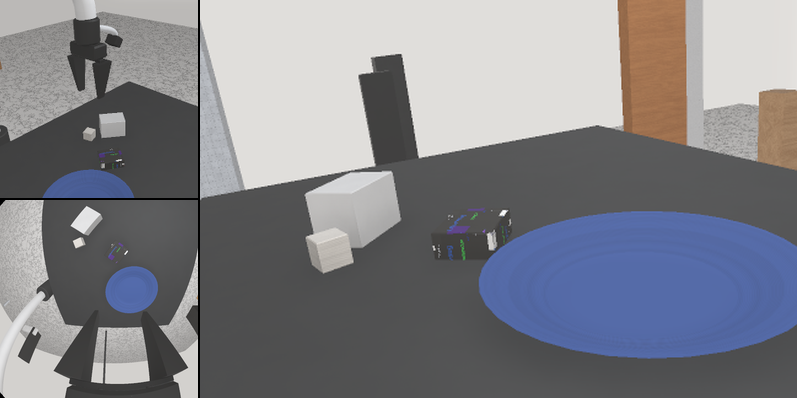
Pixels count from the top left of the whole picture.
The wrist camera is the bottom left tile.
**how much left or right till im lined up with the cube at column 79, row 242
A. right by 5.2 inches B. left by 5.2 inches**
B. left by 5.2 inches

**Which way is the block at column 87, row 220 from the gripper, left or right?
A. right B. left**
B. left

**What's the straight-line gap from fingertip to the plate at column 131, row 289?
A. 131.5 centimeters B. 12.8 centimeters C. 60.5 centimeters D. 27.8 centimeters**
D. 27.8 centimeters

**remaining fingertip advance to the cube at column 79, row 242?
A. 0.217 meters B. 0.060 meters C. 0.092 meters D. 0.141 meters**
A. 0.217 meters

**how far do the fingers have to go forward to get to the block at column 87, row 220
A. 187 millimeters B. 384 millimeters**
A. 187 millimeters

